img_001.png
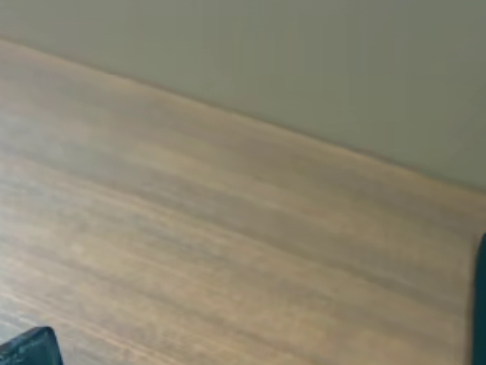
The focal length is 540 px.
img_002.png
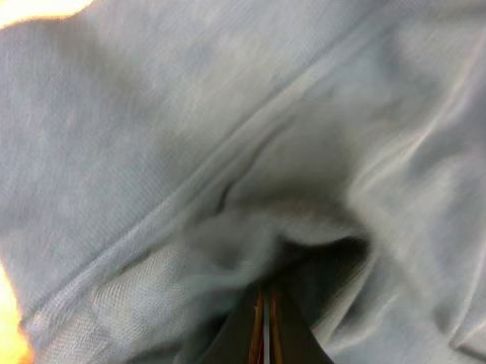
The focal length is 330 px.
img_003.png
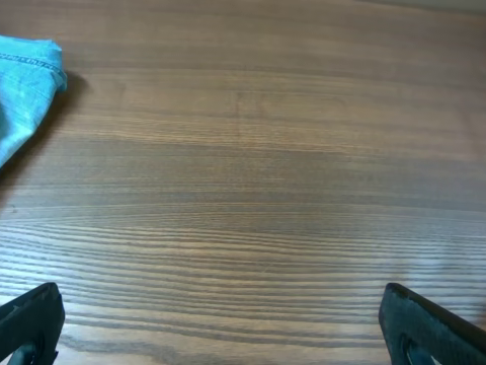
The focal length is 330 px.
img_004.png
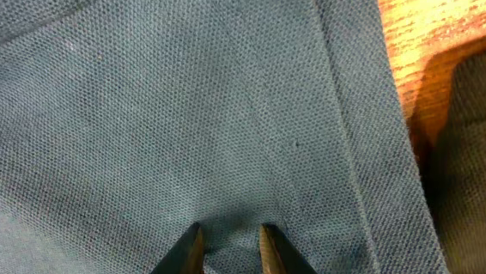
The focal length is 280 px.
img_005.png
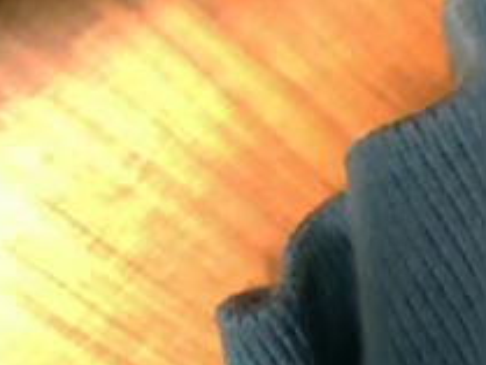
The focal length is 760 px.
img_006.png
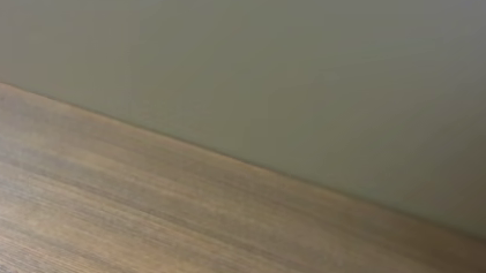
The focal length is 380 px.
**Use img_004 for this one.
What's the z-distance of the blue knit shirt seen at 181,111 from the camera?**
about 8.1 cm

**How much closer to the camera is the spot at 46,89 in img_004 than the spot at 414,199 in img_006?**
52.7 cm

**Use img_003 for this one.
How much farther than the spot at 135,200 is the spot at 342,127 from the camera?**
about 11.3 cm

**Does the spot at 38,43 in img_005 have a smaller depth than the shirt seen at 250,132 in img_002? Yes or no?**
yes

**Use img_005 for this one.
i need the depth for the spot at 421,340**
about 8.9 cm

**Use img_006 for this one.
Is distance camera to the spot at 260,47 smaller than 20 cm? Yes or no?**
no

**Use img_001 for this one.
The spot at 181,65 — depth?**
about 66.4 cm

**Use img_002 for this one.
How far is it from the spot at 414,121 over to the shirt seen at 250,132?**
about 7.9 cm

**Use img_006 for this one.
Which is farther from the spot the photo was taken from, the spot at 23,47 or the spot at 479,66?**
the spot at 23,47

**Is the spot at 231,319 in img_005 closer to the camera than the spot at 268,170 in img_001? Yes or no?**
yes

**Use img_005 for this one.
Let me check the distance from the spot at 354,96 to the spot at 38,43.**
about 3.5 cm

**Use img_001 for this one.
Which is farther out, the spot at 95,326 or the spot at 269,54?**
the spot at 269,54

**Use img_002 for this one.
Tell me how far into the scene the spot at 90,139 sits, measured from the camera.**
about 11.7 cm

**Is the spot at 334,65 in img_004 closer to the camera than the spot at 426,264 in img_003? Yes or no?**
yes

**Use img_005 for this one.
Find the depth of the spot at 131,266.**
about 9.6 cm

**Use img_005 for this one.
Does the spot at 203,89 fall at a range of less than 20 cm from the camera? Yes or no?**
yes

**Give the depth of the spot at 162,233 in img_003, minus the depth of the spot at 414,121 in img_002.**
21.6 cm

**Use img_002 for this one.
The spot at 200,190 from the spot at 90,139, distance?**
about 4.2 cm

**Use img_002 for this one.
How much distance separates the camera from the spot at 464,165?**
about 16.2 cm

